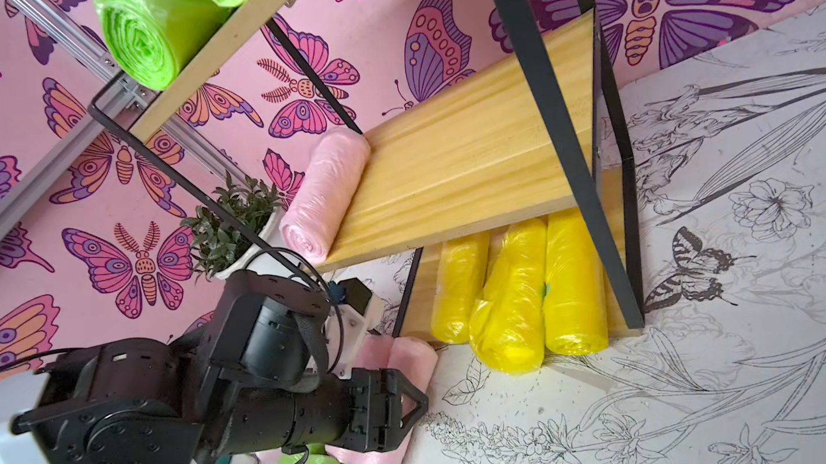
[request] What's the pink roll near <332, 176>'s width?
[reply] 4.6 cm
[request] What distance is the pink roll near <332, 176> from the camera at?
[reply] 37.8 cm
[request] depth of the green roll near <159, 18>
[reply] 22.0 cm
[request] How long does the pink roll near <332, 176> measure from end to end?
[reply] 13.3 cm
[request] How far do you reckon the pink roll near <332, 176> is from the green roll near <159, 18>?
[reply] 17.4 cm
